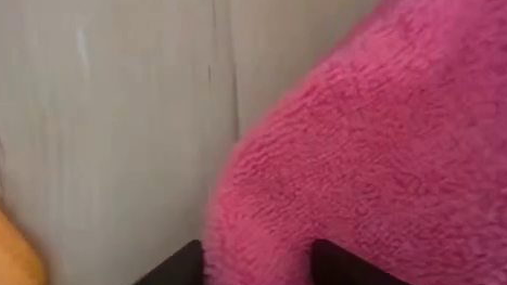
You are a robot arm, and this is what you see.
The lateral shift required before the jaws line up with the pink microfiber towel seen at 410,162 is 4 centimeters to the right.
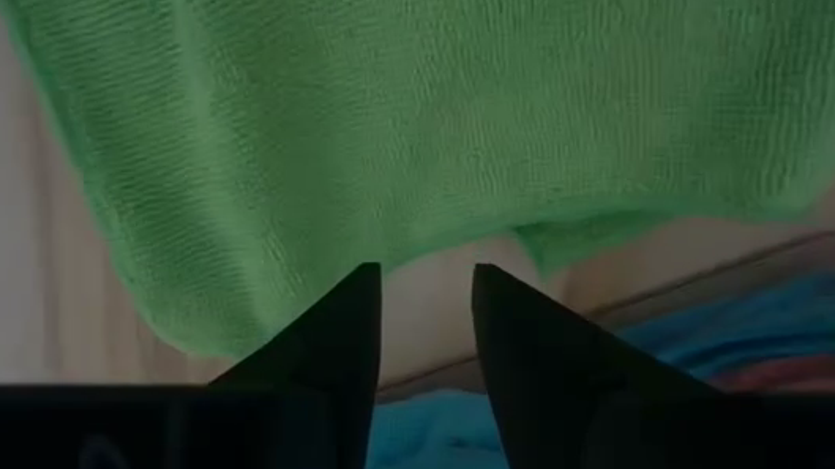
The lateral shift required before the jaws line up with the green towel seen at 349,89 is 2 centimeters to the left.
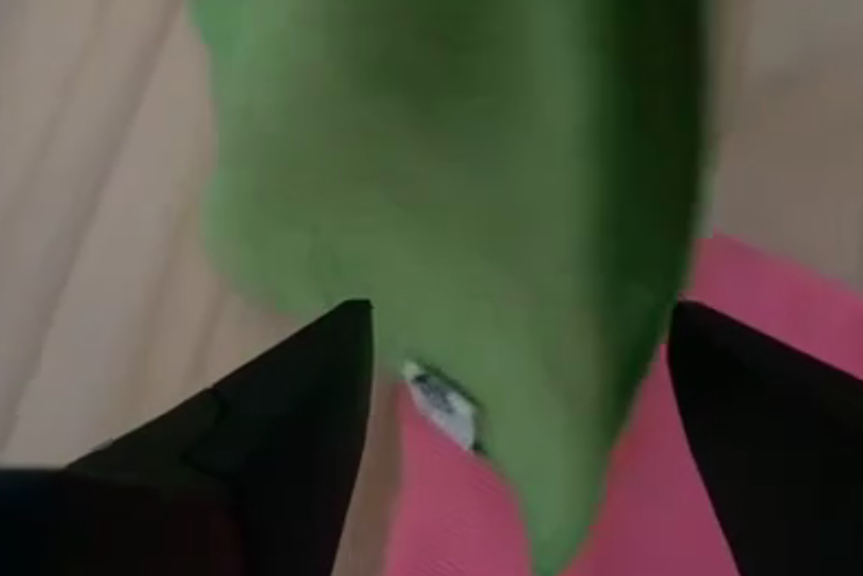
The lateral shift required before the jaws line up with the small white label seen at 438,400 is 2 centimeters to the left.
